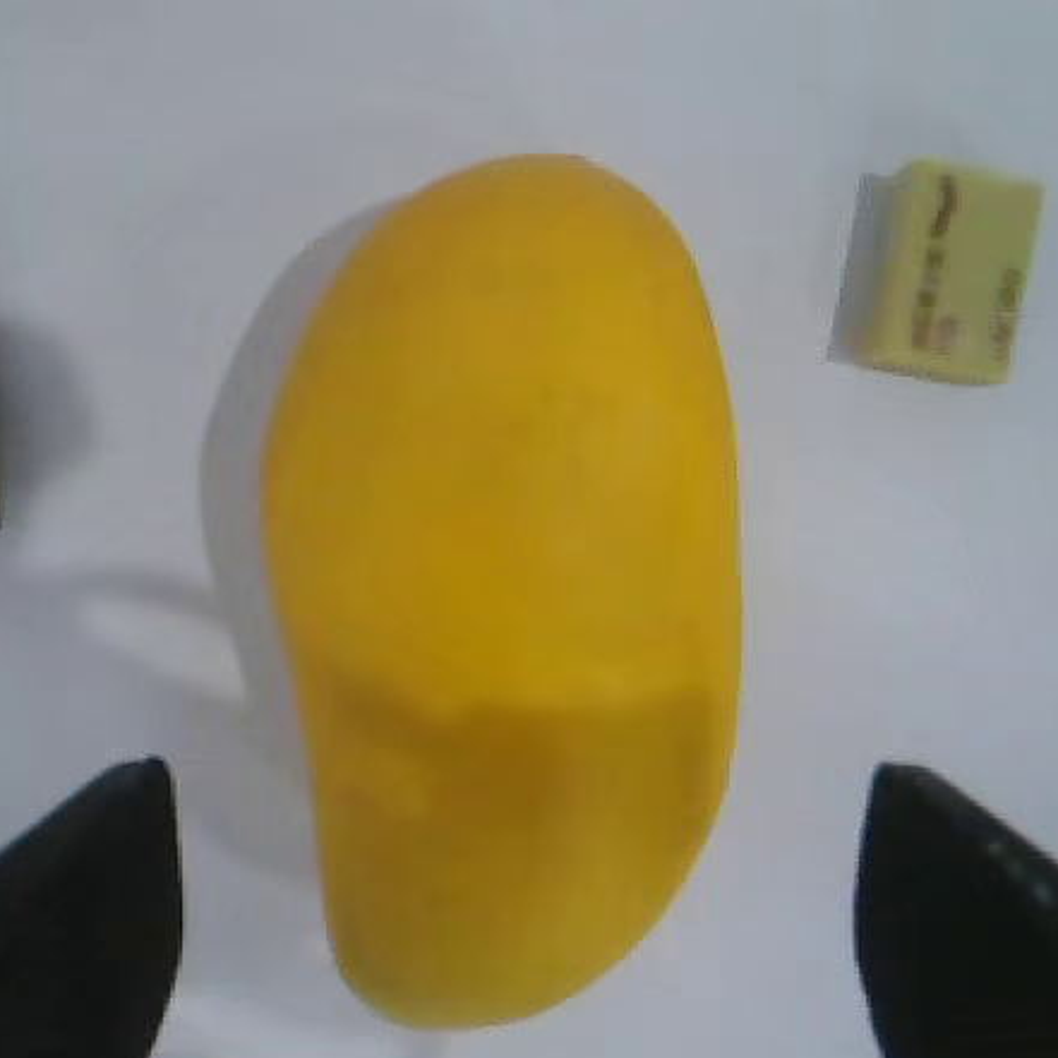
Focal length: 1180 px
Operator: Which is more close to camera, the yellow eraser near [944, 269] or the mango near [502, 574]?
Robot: the mango
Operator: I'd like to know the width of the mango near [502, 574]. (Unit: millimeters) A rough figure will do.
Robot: approx. 64 mm
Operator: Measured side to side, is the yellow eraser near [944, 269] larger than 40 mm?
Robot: no
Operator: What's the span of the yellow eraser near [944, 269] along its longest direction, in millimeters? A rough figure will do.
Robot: approx. 32 mm
